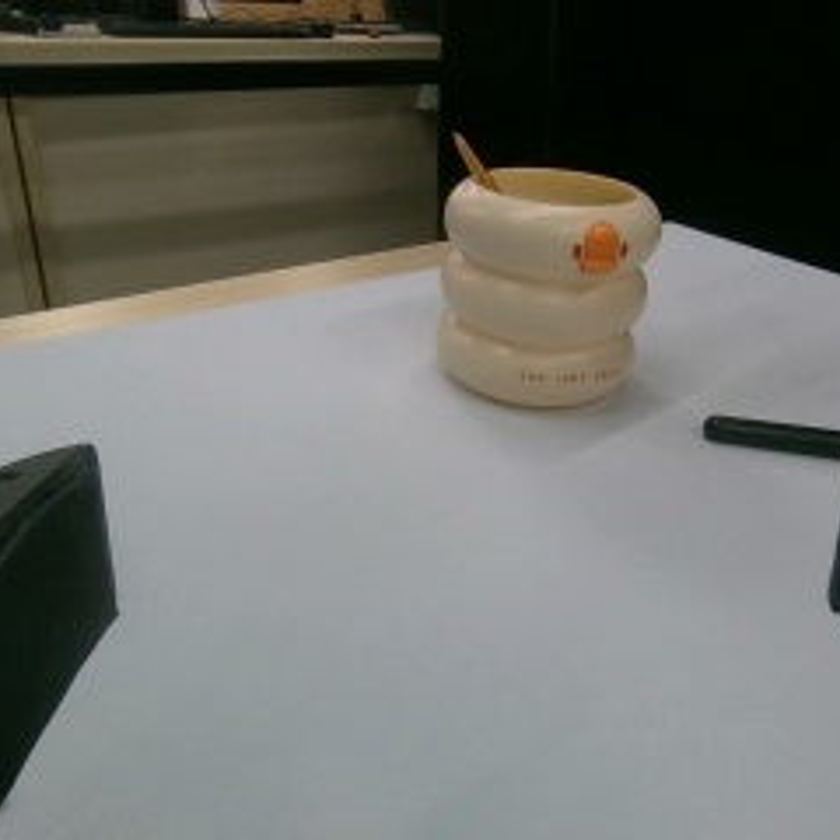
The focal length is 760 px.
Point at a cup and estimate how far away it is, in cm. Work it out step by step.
Location: (558, 236)
Opposite edges: (441, 281), (644, 292)
Span in the image = √((644 − 441)² + (292 − 281)²) = 203 px
Physical span ≈ 9.6 cm
Depth = focal length × physical span ÷ span in the image = 760 × 9.6 ÷ 203 = 35.9 cm
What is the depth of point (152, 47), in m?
1.165
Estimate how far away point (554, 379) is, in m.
0.359
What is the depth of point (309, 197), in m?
1.753
